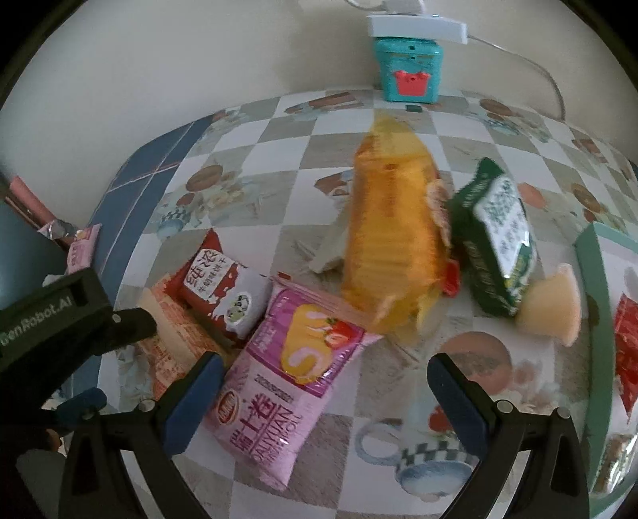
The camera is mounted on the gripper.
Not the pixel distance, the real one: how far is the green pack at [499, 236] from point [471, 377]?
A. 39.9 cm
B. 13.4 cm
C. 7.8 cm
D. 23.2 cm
C.
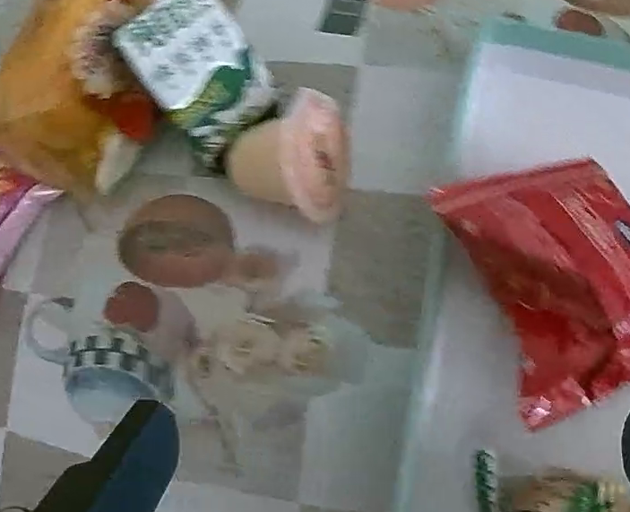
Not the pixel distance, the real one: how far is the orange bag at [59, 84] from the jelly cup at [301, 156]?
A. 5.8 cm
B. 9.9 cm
B.
